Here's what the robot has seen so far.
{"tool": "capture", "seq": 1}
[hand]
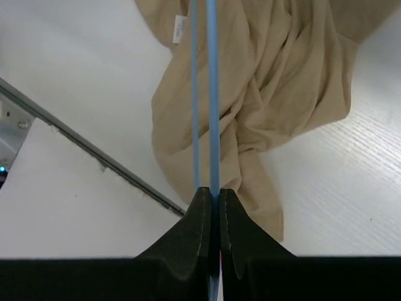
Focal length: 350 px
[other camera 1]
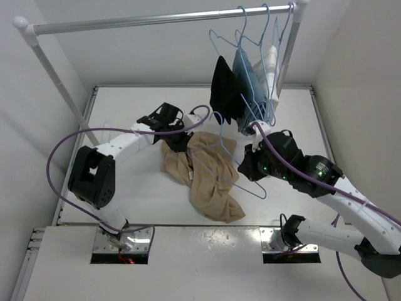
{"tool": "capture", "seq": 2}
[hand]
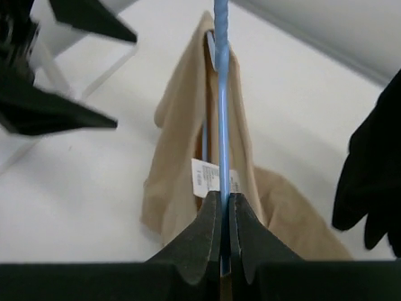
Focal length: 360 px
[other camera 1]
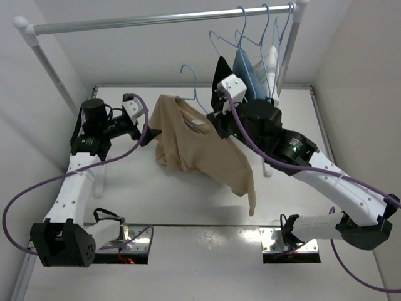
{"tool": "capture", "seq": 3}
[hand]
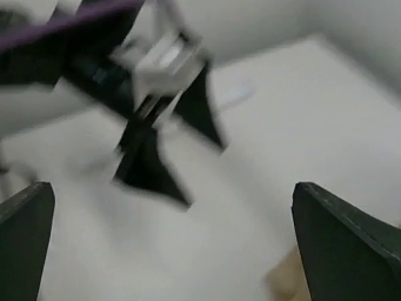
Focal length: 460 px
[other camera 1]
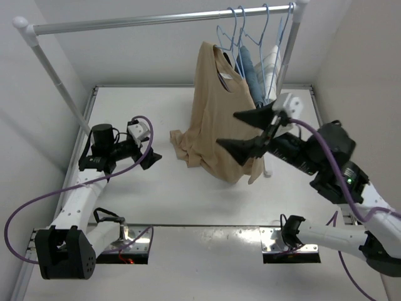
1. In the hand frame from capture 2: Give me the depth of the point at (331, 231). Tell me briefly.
That's 53.4 cm.
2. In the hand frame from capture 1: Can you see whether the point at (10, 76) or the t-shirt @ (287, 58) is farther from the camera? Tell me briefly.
The point at (10, 76) is the more distant one.
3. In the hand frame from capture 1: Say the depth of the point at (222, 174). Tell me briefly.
Depth: 36.0 cm.
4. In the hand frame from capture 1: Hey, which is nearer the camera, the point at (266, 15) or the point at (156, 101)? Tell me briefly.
The point at (266, 15) is closer.
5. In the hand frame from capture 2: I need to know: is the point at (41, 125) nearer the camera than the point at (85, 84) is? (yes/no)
yes
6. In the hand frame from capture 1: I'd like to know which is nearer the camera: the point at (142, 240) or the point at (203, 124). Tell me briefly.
The point at (203, 124) is closest.
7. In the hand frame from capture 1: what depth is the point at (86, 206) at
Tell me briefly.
Depth: 46.8 cm.
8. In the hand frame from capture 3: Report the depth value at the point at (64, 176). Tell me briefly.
74.0 cm, roughly.
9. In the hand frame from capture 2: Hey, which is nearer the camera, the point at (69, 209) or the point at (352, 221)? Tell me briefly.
That would be the point at (352, 221).
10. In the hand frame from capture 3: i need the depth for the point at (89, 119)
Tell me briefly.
The camera is 82.9 cm from the point at (89, 119).
